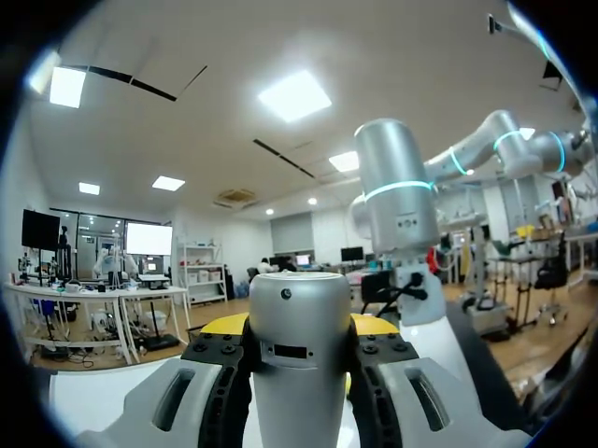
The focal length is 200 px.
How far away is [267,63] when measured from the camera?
126.9 cm

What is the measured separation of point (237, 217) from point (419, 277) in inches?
239.95

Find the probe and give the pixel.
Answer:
(299,365)

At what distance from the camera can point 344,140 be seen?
2.702 metres

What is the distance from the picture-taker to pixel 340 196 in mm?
4985

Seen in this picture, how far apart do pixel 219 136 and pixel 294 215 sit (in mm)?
4074

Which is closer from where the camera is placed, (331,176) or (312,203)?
(331,176)

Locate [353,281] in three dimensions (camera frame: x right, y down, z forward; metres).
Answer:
(0.451, 0.456, 1.706)

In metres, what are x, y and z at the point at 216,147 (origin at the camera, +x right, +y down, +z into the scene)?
(-1.252, -1.205, 2.468)

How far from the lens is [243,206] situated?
17.417 ft

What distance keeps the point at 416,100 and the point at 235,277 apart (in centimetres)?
579.6

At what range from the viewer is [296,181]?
4099mm

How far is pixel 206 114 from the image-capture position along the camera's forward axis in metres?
1.779

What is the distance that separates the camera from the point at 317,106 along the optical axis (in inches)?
73.52

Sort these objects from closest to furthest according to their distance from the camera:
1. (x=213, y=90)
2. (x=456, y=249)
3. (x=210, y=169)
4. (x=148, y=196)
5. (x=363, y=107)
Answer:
(x=213, y=90) < (x=363, y=107) < (x=210, y=169) < (x=148, y=196) < (x=456, y=249)

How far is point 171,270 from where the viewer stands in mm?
4290

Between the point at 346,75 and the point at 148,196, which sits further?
the point at 148,196

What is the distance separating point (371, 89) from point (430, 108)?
2.999 ft
